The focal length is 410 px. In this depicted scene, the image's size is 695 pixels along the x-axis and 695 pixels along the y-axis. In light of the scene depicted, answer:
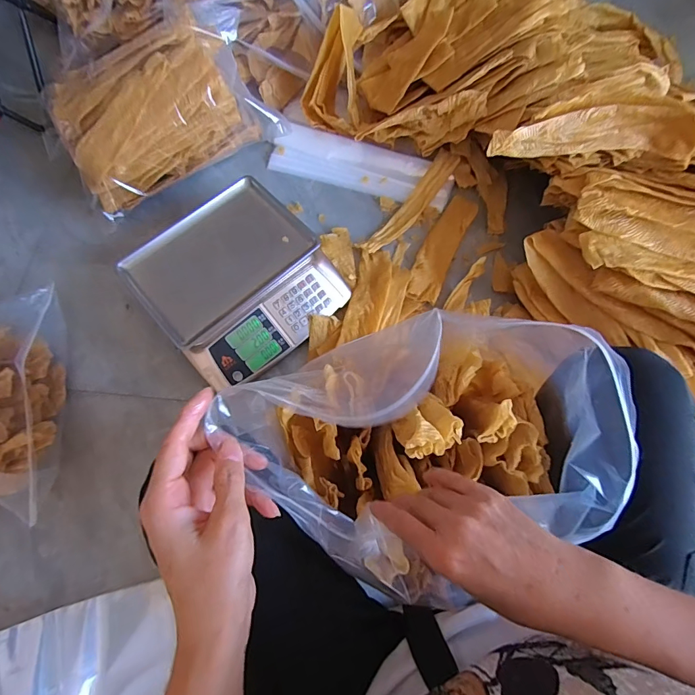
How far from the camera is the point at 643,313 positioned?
0.655m

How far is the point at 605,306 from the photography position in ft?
2.248

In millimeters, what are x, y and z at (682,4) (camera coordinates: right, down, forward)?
(1049, -1074, 1269)

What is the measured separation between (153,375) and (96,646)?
0.451 meters

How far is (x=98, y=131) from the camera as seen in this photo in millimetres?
797

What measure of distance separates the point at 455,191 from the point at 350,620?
85.9 centimetres

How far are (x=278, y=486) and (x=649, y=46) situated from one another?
1.308 meters

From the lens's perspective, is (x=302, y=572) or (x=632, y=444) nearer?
(x=632, y=444)

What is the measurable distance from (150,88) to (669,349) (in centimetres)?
101.5

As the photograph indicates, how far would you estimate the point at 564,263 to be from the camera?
72.4 centimetres

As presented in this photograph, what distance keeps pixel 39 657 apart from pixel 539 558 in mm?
760

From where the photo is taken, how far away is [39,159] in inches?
37.62

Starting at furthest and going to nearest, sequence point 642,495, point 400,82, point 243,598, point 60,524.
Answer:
point 400,82 > point 60,524 > point 642,495 > point 243,598

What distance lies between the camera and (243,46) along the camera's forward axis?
94.3 cm

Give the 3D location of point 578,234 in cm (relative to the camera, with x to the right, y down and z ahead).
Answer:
(40.2, -19.7, 70.7)

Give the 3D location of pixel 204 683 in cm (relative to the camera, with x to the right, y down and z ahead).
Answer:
(-7.7, 18.1, 21.9)

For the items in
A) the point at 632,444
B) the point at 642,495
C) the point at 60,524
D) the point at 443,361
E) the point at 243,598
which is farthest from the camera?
the point at 60,524

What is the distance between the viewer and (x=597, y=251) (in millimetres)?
672

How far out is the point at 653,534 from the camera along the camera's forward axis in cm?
33.9

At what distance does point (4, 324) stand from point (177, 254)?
316 millimetres

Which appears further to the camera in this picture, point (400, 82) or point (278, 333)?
point (400, 82)

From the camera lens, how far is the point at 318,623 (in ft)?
1.168

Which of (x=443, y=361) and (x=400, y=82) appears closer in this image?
(x=443, y=361)
